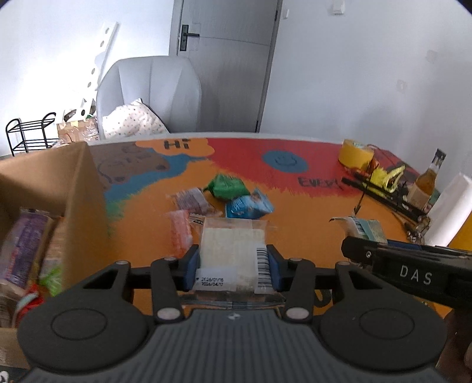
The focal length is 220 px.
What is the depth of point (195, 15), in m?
1.278
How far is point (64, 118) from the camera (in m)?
1.307
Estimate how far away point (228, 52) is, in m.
1.550
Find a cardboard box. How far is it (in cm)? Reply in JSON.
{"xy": [58, 181], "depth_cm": 20.1}
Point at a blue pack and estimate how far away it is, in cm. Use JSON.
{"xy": [256, 205], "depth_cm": 26.2}
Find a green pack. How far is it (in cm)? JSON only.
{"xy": [225, 188], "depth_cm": 27.5}
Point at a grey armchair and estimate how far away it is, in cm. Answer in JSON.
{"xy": [166, 83], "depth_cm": 86.2}
